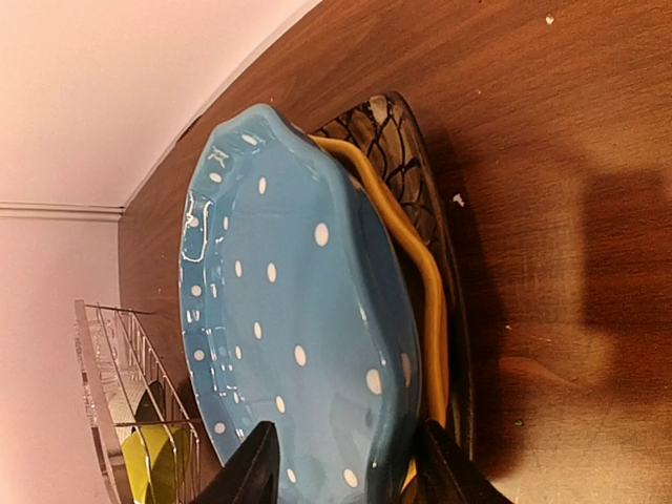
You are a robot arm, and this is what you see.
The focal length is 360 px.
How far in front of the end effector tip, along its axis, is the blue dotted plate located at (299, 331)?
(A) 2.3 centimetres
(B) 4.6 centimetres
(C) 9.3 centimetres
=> (B) 4.6 centimetres
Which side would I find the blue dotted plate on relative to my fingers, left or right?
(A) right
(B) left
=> (B) left
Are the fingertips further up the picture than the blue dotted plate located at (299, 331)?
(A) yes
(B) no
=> (B) no
